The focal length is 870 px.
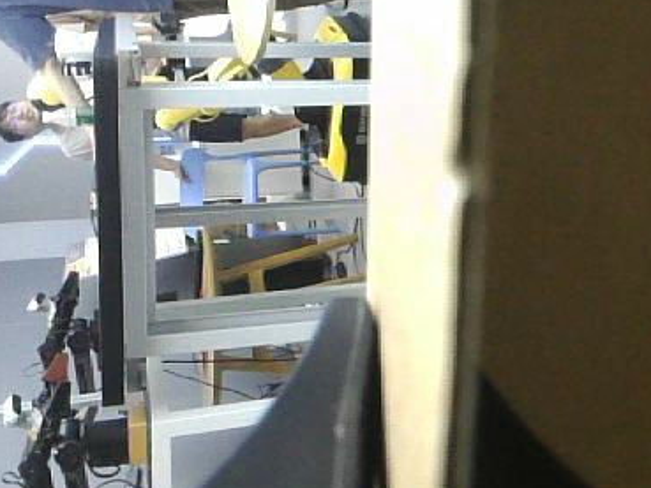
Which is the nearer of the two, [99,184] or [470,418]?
[470,418]

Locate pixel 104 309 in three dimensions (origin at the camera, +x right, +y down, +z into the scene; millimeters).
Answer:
(-468, 135, 1938)

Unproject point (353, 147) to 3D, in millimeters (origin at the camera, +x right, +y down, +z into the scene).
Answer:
(114, -393, 3527)

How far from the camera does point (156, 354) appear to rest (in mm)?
2038

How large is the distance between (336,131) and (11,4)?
130.3cm

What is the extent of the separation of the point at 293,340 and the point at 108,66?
32.59 inches

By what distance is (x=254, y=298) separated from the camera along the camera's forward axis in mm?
2447

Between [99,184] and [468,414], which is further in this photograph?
[99,184]

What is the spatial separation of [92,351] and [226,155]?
2.438m

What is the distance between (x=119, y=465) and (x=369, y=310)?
2.294 m

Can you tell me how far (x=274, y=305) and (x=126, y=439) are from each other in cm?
49.5

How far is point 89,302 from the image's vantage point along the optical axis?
257.9 cm

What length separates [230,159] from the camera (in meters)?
4.678

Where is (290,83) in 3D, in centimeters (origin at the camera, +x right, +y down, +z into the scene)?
(-8.4, -37.5, 201.8)

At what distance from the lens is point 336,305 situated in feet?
0.376

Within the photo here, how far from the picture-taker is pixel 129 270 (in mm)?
1932

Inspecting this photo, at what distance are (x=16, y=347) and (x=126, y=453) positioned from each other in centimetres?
311.5

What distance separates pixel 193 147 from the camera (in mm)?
4610

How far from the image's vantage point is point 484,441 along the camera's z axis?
8.2cm

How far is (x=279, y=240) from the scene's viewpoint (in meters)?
3.900
